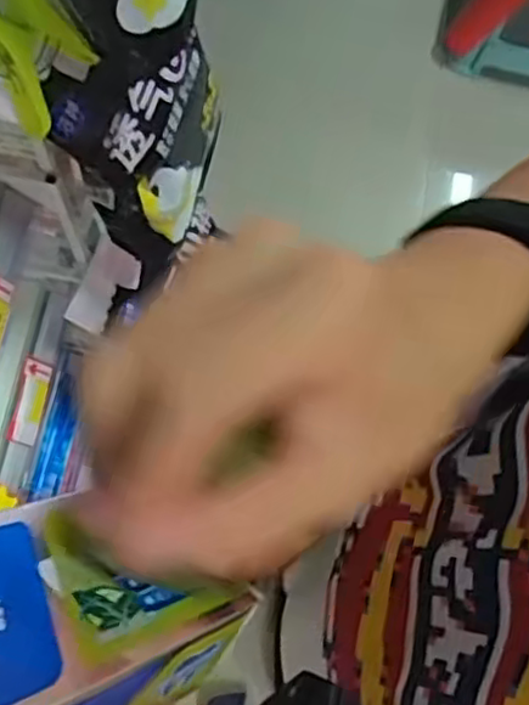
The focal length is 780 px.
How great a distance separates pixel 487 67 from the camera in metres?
1.88

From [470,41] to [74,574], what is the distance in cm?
185.7

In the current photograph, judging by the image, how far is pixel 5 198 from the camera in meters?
0.65

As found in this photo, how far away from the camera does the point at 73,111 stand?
0.53 m

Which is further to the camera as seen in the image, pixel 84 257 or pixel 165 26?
pixel 84 257

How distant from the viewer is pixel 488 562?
0.30m

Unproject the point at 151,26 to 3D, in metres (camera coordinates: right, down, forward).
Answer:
(-0.064, -0.181, 0.442)

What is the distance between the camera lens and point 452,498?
34.0 cm

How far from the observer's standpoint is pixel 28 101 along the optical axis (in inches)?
18.96

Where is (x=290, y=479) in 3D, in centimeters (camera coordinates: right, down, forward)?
(0.6, 3.3, 19.8)

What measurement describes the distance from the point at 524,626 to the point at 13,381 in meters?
0.62

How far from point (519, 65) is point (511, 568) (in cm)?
176.3

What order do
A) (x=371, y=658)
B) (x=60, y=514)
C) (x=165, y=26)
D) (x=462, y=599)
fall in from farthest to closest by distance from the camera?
1. (x=165, y=26)
2. (x=371, y=658)
3. (x=462, y=599)
4. (x=60, y=514)

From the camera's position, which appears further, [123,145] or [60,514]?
[123,145]

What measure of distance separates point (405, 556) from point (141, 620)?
0.19 meters

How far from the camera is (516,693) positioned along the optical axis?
10.54 inches

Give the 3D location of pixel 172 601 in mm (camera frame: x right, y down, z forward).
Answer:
(-24, 65, 199)

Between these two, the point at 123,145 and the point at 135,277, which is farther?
the point at 135,277

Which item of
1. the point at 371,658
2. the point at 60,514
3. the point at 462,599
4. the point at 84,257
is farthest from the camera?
the point at 84,257

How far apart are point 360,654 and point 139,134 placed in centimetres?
39.2

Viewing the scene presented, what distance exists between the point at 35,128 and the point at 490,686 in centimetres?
40.9

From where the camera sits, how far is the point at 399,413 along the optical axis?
0.718 feet

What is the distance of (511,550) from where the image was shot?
0.970 feet
